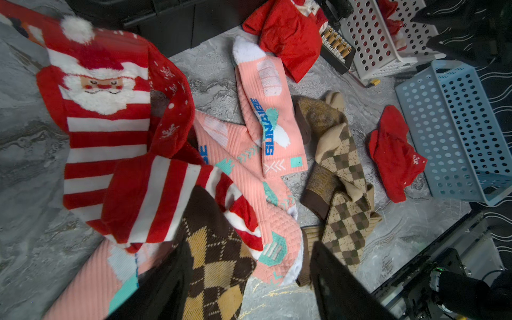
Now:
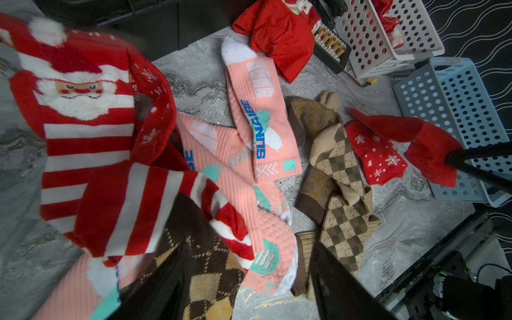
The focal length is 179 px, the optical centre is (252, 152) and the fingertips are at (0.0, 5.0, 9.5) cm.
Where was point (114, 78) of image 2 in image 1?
[133, 75]
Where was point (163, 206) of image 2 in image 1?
[182, 197]
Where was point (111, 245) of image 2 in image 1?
[133, 232]
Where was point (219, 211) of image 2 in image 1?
[234, 203]
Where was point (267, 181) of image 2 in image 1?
[275, 176]
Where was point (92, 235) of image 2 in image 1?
[117, 222]
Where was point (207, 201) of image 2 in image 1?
[222, 193]
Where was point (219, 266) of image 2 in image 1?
[233, 255]
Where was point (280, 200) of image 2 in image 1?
[286, 195]
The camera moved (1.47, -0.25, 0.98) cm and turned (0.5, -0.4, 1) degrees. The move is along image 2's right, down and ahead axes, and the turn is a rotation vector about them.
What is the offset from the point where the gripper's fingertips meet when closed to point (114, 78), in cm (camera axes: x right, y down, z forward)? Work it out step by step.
In image 1: (133, 75)
Lens distortion: small
Without the rotation = (133, 75) rotated by (-0.5, 0.4, -1) degrees = (134, 79)
Disparity in x = 134 - 114 = 20 px
Pixels from centre = 134 - 252 = -118 px
Depth = (focal length × move right - pixels from centre × move ahead) / disparity = (179 × 1.47 - (-118) × 0.98) / 20 = (263.13 - (-115.64)) / 20 = 378.77 / 20 = 18.9 cm
Right of the camera ≈ -14.7 cm
Down from the camera ≈ -7.2 cm
From the fingertips = (right, down, depth) - fingertips = (-14.7, -7.2, 18.9) - (0.0, 5.0, 9.5) = (-14.7, -12.2, 9.4) cm
Is that point where the fingertips would close? no
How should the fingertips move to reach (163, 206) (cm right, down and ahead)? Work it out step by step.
In image 1: (182, 197)
Lens distortion: small
Without the rotation = (182, 197) rotated by (-0.5, 0.4, -1) degrees = (184, 200)
Disparity in x = 184 - 163 = 21 px
Pixels from centre = 184 - 252 = -68 px
Depth = (focal length × move right - pixels from centre × move ahead) / disparity = (179 × 1.47 - (-68) × 0.98) / 21 = (263.13 - (-66.64)) / 21 = 329.77 / 21 = 15.7 cm
Right of the camera ≈ -7.8 cm
Down from the camera ≈ 4.5 cm
From the fingertips = (right, down, depth) - fingertips = (-7.8, 4.5, 15.7) - (0.0, 5.0, 9.5) = (-7.8, -0.5, 6.2) cm
Is that point where the fingertips would close? no
